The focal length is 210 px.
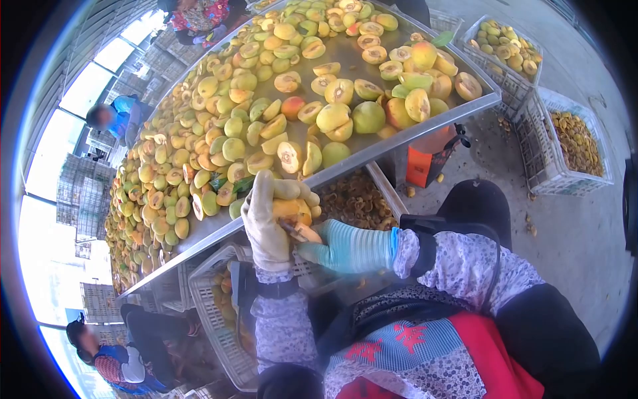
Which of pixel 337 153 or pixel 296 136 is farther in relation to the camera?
pixel 296 136

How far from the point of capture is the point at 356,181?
76.7 cm

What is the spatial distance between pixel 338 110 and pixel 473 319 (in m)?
0.395

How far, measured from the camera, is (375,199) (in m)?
0.706

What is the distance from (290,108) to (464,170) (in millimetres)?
667

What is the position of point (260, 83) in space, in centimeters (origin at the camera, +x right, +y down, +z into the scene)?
(-20.9, -37.9, 52.7)

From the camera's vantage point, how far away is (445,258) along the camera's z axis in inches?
8.39

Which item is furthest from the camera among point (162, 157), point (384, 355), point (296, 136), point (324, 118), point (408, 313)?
point (162, 157)

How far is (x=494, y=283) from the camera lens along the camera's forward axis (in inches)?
7.01

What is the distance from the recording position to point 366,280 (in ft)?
2.284

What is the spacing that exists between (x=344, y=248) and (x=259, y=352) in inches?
8.94

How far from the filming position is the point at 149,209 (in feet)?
1.588

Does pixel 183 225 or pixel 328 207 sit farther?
pixel 328 207

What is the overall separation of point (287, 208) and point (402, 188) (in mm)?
578

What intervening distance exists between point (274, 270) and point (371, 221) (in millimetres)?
474

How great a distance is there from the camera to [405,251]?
0.729 feet

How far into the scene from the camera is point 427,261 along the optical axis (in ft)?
0.705

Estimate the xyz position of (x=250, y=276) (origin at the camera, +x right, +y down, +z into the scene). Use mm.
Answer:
(-116, 104, 276)

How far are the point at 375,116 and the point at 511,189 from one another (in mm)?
697

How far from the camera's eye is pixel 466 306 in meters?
0.252

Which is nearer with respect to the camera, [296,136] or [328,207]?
[296,136]

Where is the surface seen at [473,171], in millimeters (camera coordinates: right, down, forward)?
(572, -136, 652)

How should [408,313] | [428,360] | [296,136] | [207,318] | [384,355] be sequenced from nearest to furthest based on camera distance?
[428,360]
[384,355]
[408,313]
[296,136]
[207,318]
